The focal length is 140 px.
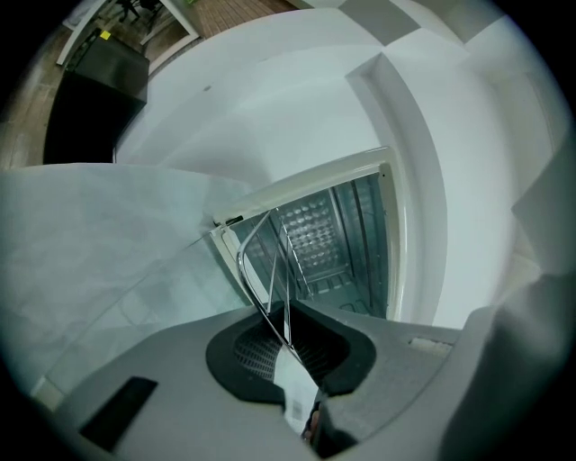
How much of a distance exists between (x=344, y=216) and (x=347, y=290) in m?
0.220

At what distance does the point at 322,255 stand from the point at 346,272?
0.105 metres

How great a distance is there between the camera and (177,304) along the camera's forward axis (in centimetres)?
10.4

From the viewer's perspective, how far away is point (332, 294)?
15.08 inches

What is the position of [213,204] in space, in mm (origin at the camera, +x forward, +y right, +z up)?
(212, -124, 46)

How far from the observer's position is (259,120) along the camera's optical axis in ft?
1.615

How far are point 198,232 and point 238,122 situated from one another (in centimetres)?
60.1

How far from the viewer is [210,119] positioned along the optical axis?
0.491 metres

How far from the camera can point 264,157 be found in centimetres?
52.8

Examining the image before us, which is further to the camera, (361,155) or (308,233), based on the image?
(308,233)

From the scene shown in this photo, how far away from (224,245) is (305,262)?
1.116 ft

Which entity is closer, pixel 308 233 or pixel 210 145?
pixel 308 233

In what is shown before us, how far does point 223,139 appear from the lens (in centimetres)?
51.4

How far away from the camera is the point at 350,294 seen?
352mm

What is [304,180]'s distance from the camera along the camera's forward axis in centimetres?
14.8

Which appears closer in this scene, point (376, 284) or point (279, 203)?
point (279, 203)

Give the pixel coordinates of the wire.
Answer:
(243, 263)

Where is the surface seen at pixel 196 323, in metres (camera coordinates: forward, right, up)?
(0.061, -0.052, -0.053)
